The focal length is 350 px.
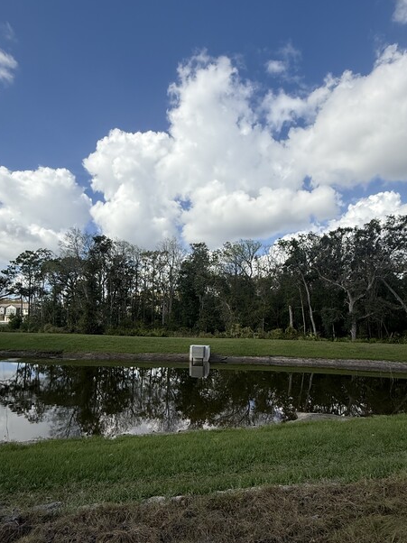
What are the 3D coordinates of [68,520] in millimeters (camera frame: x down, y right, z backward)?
(2423, -1312, -3175)

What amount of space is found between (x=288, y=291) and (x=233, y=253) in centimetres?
1030

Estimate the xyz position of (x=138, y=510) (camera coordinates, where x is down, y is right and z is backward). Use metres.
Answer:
(2.46, -0.67, -3.39)

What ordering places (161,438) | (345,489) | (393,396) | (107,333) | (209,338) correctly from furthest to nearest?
1. (107,333)
2. (209,338)
3. (393,396)
4. (161,438)
5. (345,489)

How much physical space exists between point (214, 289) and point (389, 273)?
72.9 feet

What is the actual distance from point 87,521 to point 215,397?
11.6 meters

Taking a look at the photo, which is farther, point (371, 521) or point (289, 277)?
point (289, 277)

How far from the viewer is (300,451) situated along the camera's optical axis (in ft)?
20.0

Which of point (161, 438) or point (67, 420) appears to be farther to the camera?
point (67, 420)

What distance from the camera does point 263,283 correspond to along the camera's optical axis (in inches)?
1906

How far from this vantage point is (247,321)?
147 ft

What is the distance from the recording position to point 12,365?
23239 millimetres

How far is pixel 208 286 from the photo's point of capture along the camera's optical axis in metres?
51.8

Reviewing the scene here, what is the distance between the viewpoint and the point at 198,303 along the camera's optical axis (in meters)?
52.5

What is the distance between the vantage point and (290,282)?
151 ft

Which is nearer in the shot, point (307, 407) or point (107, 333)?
point (307, 407)

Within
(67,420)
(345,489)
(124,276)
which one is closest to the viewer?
(345,489)

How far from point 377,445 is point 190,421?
5.86 meters

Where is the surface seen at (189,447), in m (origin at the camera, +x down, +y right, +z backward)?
(3.39, -0.27, -6.44)

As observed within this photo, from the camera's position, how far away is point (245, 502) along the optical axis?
3.52m

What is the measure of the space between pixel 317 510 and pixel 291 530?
0.56 meters

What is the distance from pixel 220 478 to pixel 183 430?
4.83 meters

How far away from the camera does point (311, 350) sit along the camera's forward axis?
2801cm
